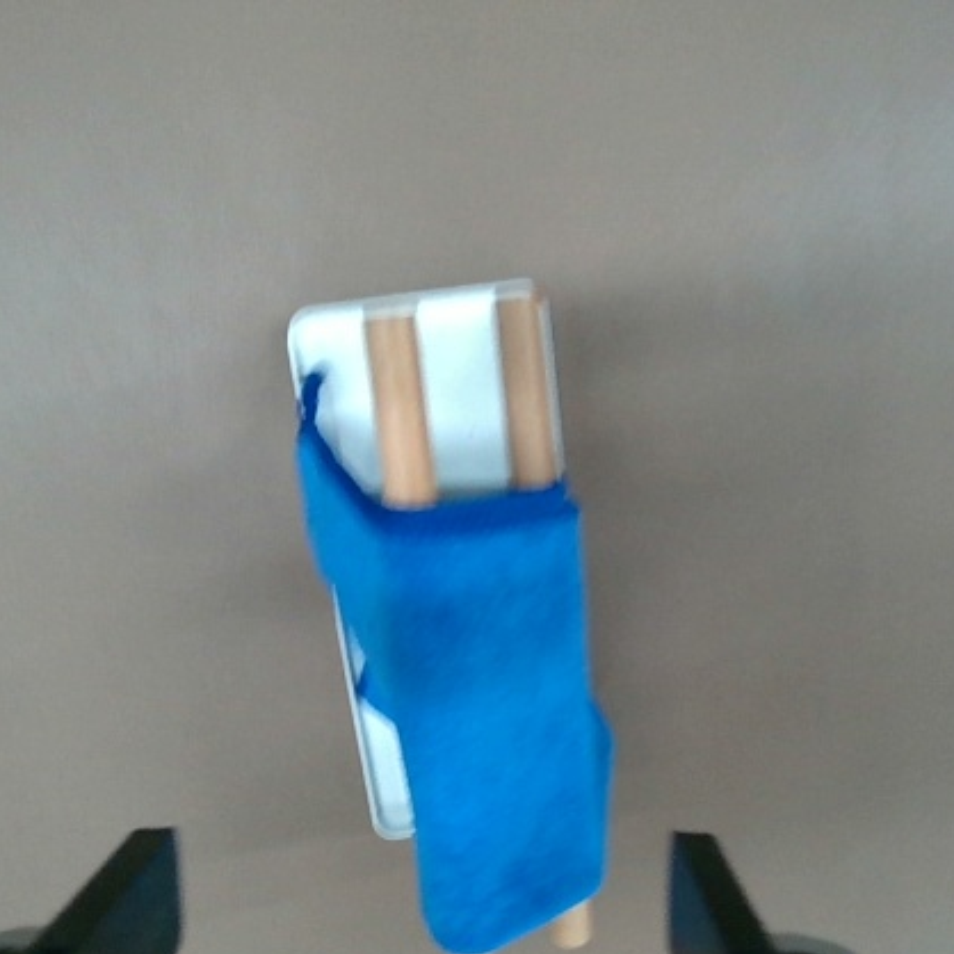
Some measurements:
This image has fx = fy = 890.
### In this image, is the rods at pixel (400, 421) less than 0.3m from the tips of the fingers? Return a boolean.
true

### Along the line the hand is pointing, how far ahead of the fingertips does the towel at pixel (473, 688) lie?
11.5cm

